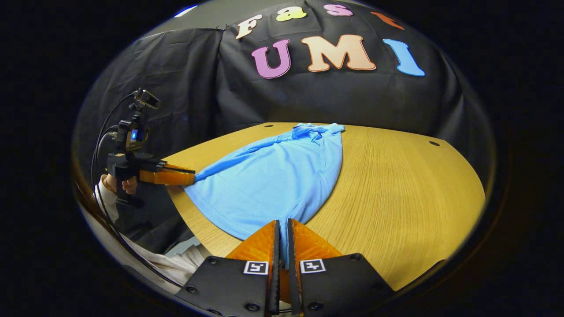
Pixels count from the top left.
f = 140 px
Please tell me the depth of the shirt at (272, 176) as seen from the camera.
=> 10.4 inches
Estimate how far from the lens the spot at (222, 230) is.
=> 6.0 inches
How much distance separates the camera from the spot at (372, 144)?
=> 14.5 inches
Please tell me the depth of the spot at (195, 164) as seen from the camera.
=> 14.7 inches
